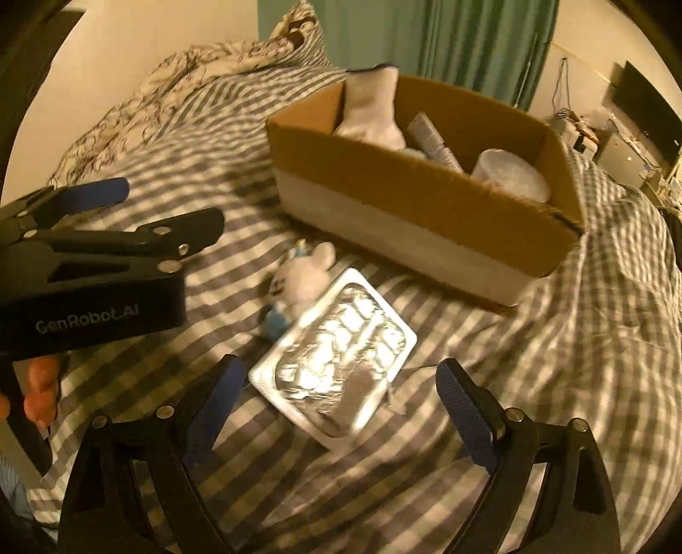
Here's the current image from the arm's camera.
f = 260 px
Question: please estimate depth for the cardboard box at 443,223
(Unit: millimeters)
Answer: Around 142 mm

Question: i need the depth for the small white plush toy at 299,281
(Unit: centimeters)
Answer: Around 16.2 cm

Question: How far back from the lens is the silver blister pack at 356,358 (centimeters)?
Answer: Around 15.2 cm

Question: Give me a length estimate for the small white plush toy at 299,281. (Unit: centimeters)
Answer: Around 7.1 cm

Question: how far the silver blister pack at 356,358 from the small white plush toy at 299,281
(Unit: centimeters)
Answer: Around 5.8 cm

